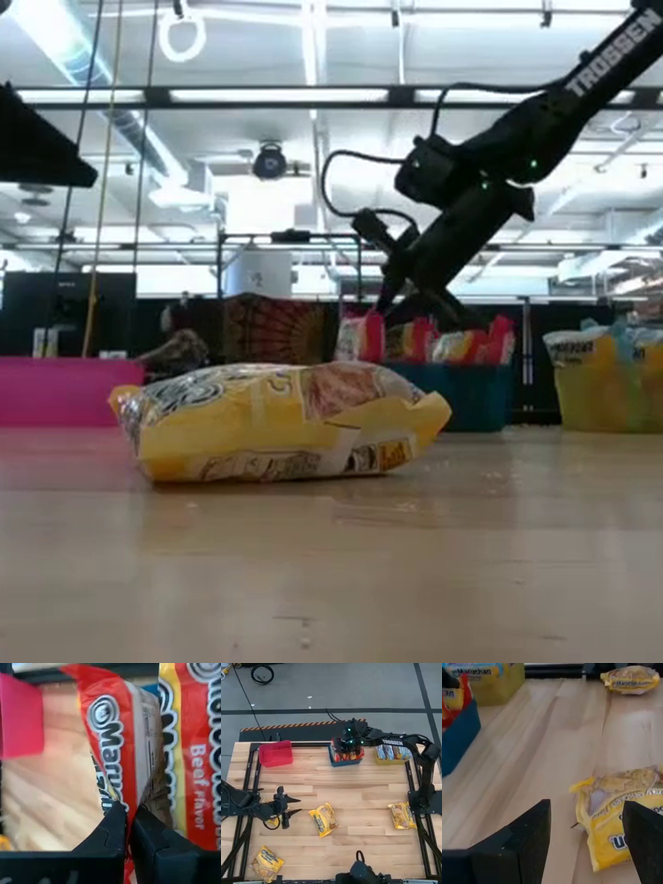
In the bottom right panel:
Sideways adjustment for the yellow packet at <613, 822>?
About 3.5 cm to the right, I think.

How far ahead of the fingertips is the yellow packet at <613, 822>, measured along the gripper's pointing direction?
Approximately 10.4 cm.

